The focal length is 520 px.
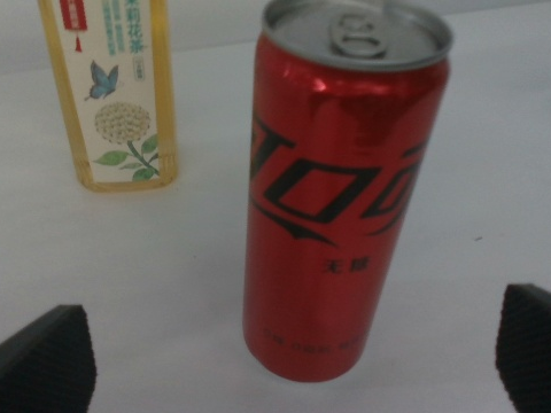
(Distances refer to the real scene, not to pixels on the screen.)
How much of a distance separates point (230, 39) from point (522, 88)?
28.2cm

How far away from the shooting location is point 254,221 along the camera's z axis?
0.596 ft

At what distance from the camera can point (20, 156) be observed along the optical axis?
0.339 m

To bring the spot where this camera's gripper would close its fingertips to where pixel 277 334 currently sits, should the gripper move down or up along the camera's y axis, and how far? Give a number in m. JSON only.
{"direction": "down", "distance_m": 0.022}

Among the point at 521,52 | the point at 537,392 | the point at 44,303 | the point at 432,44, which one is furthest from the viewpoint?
the point at 521,52

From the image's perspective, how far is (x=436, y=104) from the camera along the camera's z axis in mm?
154

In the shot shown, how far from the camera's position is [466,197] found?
330mm

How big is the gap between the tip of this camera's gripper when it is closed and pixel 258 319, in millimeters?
94

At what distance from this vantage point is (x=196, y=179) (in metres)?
0.332

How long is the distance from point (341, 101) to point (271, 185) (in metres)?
0.039

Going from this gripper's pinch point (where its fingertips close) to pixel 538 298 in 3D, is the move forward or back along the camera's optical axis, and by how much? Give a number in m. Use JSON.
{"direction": "back", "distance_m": 0.020}

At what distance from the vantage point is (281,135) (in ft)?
0.485

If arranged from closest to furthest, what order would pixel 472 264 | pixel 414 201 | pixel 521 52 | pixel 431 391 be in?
1. pixel 431 391
2. pixel 472 264
3. pixel 414 201
4. pixel 521 52

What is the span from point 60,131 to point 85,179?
0.260ft

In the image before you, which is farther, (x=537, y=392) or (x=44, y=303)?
(x=44, y=303)

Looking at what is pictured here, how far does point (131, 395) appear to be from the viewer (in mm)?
217

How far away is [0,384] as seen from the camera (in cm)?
8.0

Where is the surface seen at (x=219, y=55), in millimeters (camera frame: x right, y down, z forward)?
(-51, -138, 475)

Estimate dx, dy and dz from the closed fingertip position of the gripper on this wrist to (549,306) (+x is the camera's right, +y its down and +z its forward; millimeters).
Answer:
(46, -11, -24)

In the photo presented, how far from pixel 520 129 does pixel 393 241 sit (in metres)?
0.270

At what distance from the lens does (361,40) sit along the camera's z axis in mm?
144

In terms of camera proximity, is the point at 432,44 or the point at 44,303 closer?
the point at 432,44

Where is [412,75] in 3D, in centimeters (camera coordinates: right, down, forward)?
(3.6, -3.5, 13.8)

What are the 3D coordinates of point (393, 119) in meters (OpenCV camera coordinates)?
(0.031, -0.023, 0.138)

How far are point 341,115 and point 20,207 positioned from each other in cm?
23.5

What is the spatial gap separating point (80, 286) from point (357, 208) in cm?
16.5
